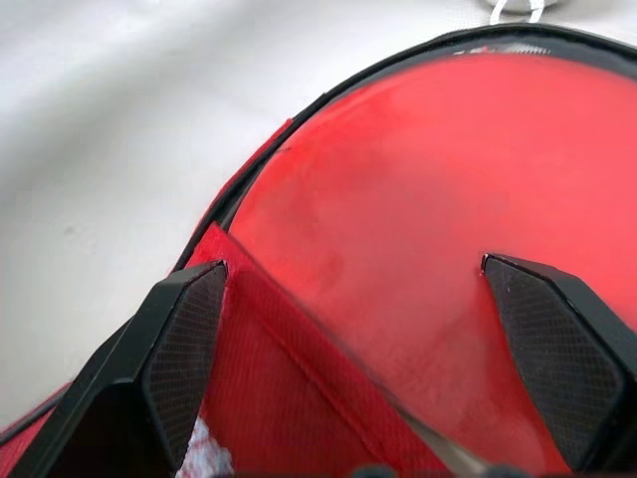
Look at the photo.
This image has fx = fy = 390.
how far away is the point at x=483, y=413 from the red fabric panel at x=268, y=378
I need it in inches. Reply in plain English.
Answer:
Measured in 3D, the distance from the red fabric panel at x=268, y=378 to the point at x=483, y=413 is 2.0 in.
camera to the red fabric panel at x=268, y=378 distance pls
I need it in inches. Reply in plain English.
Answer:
The z-distance from the camera to the red fabric panel at x=268, y=378 is 3.7 in.
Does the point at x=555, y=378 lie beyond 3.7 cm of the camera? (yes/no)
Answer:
yes
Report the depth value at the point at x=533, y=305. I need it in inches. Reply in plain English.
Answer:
The camera sees the point at x=533, y=305 at a depth of 3.1 in.
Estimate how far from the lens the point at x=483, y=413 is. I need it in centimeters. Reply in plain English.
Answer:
In this image, the depth of the point at x=483, y=413 is roughly 8.8 cm.
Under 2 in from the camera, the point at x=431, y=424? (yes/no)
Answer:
no
